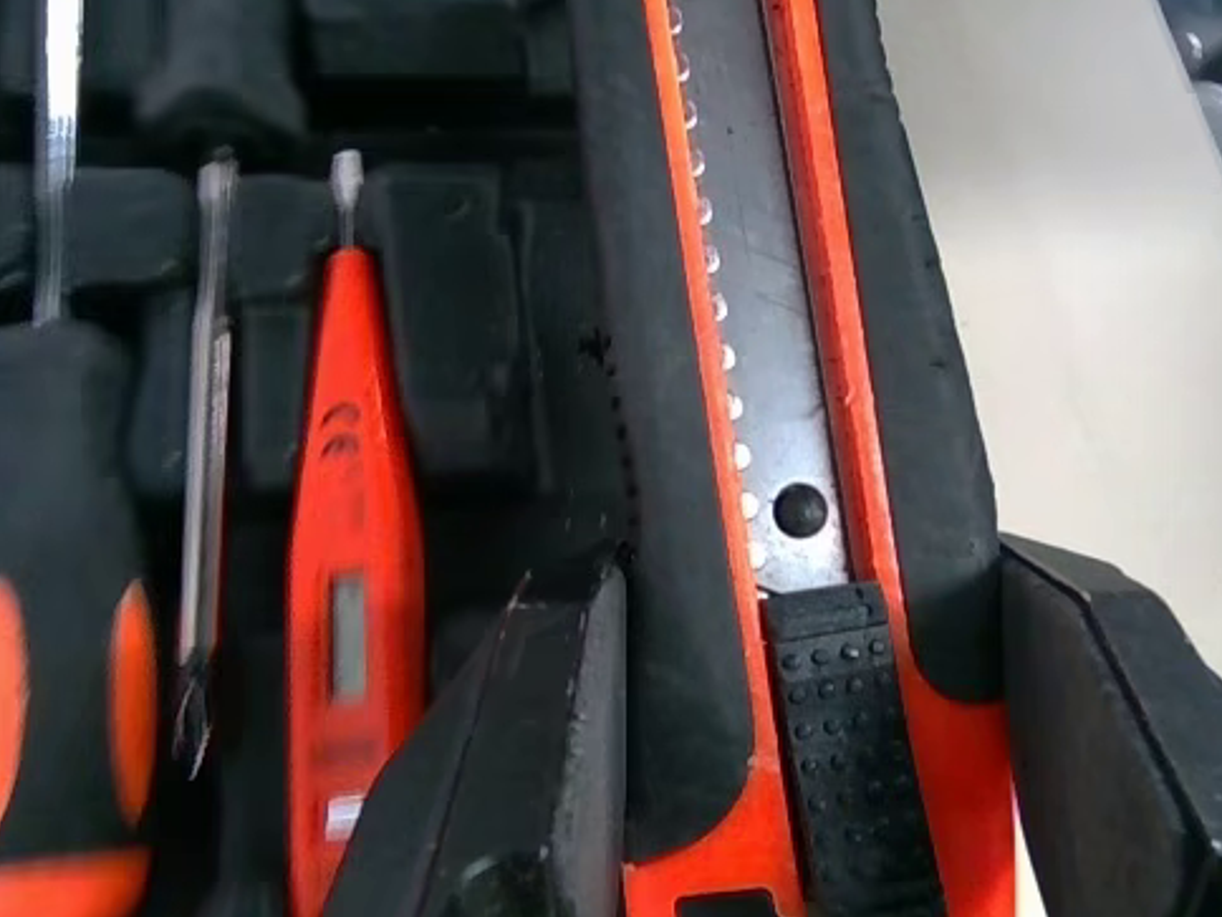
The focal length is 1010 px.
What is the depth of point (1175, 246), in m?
0.20
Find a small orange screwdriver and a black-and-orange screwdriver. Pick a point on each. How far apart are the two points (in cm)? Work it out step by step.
Small orange screwdriver: pixel (349, 572), depth ≈ 13.6 cm
Black-and-orange screwdriver: pixel (34, 668), depth ≈ 12.4 cm
Difference in the image plane ≈ 3.7 cm
Depth difference = 13.6 − 12.4 = 1.2 cm
Distance = √(difference in the image plane² + depth difference²) = √(3.7² + 1.2²) = 3.9 cm
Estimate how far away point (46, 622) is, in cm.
12.7
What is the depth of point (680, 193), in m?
0.10
